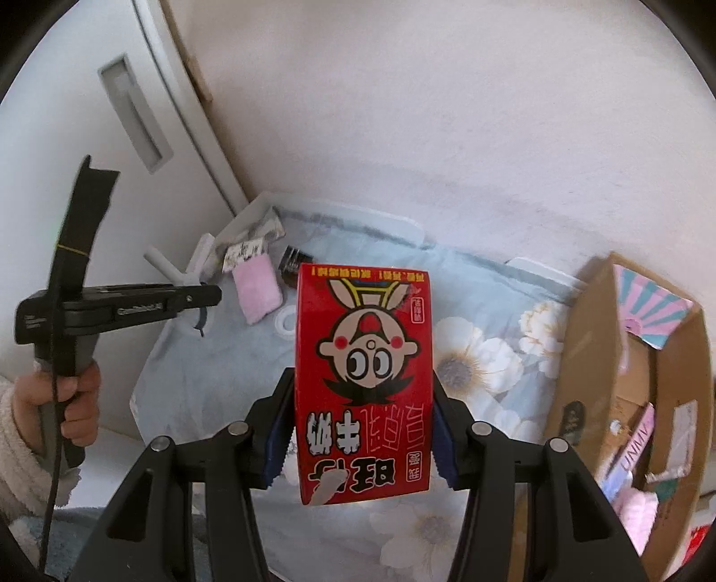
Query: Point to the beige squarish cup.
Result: Beige squarish cup not found
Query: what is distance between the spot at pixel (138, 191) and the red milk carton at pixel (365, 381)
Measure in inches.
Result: 15.4 inches
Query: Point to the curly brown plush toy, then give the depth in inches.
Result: Can't see any curly brown plush toy
